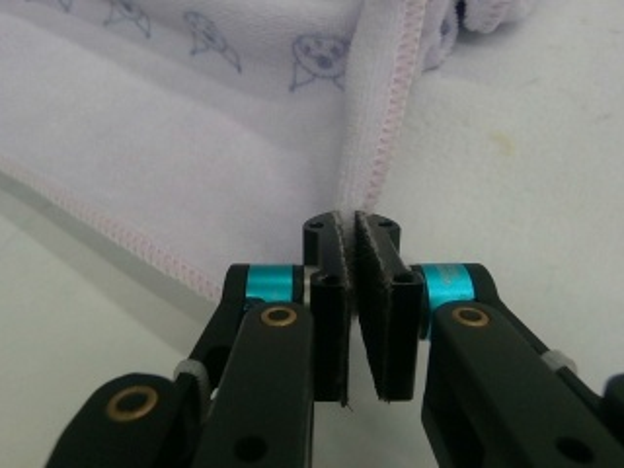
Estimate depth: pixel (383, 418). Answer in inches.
Somewhere near 4.2 inches.
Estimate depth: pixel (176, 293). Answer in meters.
Its depth is about 0.118 meters.
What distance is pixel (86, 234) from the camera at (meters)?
Approximately 0.133 meters.
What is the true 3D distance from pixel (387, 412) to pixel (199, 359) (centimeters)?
Somewhere around 6.0 centimeters.
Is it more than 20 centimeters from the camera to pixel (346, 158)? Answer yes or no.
no
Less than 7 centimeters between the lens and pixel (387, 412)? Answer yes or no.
no
